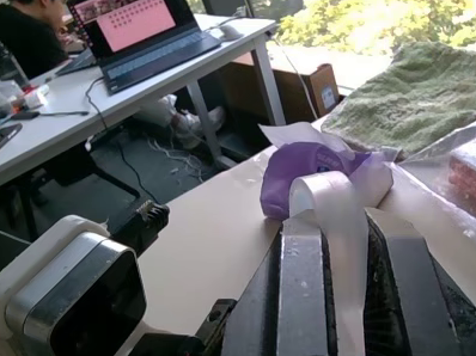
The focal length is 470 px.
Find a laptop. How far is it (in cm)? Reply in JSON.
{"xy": [136, 24], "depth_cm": 142.9}
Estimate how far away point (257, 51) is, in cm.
140.6
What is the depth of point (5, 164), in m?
1.100
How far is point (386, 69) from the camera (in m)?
0.703
